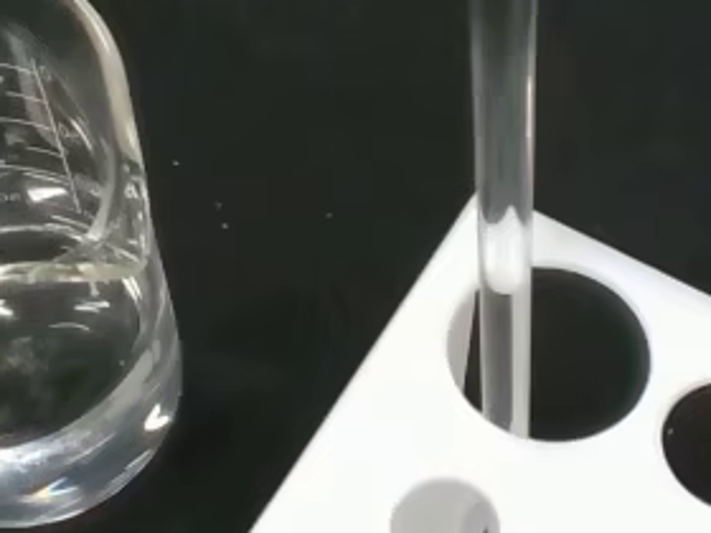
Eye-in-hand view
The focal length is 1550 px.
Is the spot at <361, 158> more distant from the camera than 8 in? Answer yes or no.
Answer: Yes.
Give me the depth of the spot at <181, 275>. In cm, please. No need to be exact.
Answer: 34 cm or so.
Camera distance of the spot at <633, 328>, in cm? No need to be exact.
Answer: 24 cm from the camera.
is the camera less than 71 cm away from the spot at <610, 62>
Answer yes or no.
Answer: Yes.
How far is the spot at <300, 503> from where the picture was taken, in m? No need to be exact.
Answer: I'd say 0.22 m.
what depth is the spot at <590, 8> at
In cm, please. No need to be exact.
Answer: Maybe 38 cm.
